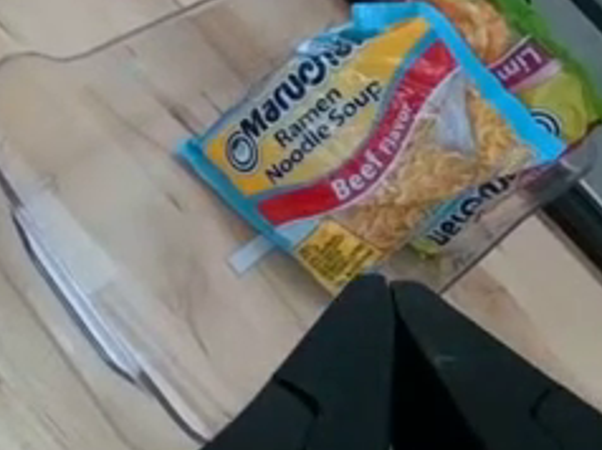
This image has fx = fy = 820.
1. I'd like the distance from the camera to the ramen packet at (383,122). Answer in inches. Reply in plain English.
The ramen packet at (383,122) lies at roughly 14.5 in from the camera.
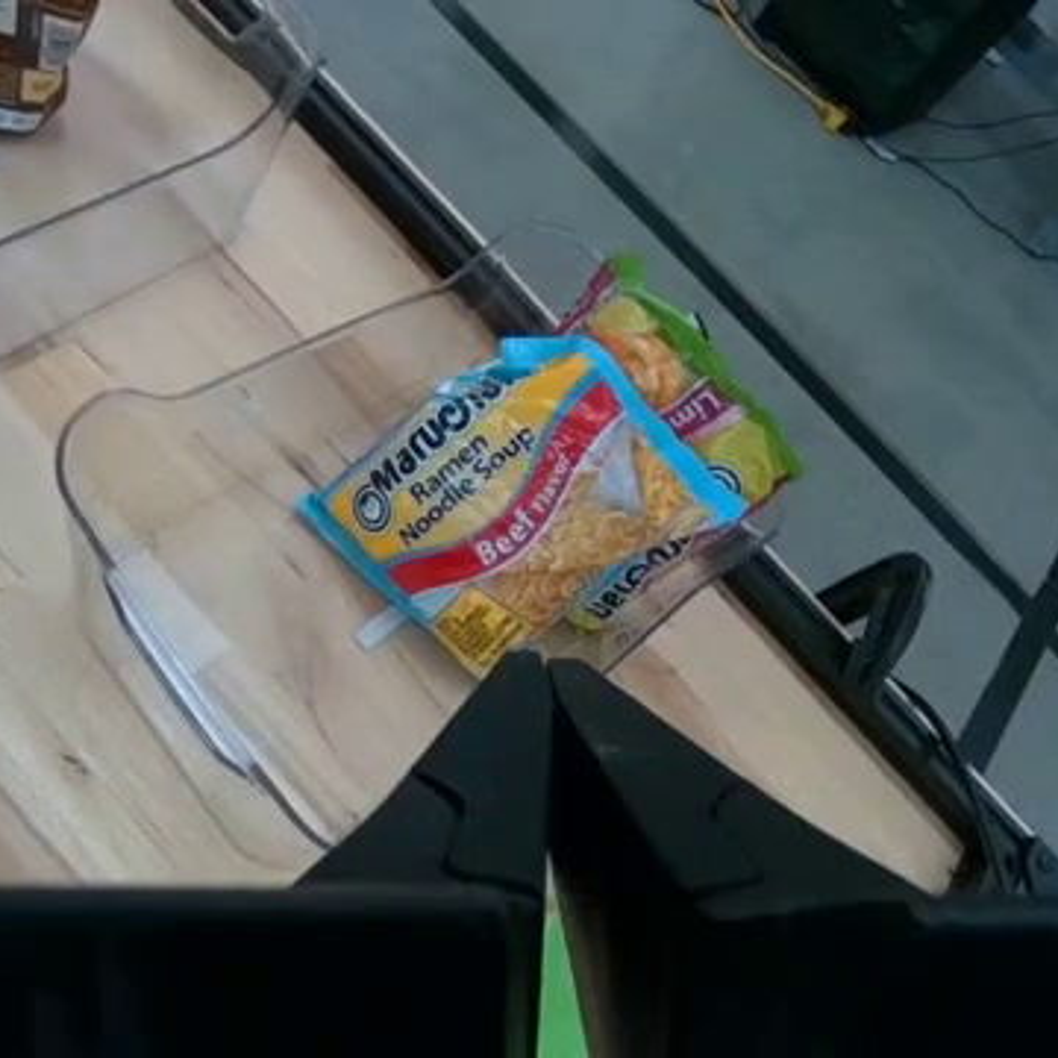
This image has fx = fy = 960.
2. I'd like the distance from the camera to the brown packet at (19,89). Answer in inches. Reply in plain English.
The brown packet at (19,89) lies at roughly 16.9 in from the camera.
